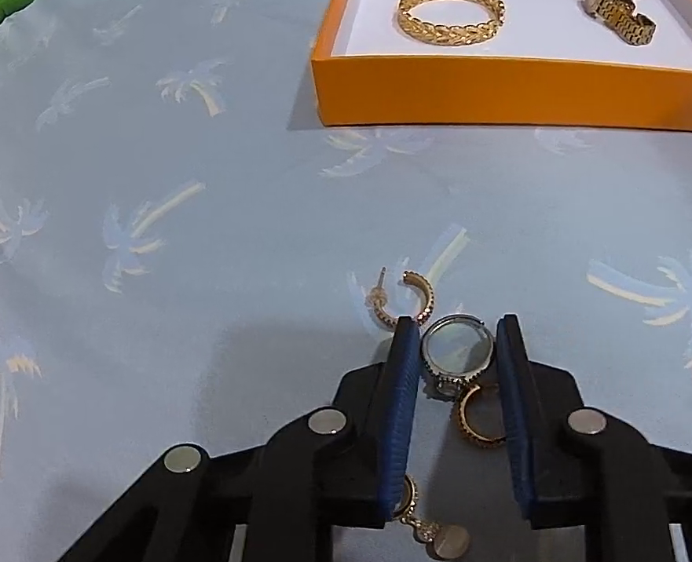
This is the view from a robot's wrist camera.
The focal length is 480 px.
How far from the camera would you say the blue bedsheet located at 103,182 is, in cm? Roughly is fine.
about 19 centimetres
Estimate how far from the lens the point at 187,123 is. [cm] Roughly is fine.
about 20 centimetres
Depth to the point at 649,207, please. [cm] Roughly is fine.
about 14 centimetres
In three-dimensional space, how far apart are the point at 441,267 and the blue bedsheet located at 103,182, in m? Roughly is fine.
about 0.15 metres
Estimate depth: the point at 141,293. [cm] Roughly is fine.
about 16 centimetres
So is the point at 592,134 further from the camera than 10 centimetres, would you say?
yep
